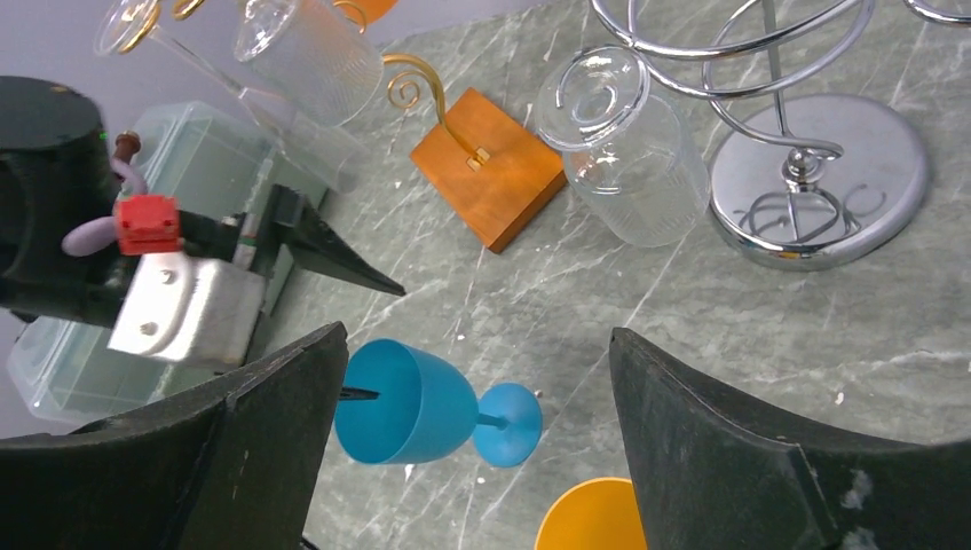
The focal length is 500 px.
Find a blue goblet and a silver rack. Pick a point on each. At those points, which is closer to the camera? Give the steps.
Blue goblet: at (416, 440), depth ≈ 31.0 cm
Silver rack: at (818, 199), depth ≈ 36.6 cm
Depths: 31.0 < 36.6
Closer: blue goblet
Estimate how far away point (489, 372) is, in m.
0.487
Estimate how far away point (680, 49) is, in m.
0.217
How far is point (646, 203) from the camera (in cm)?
26.9
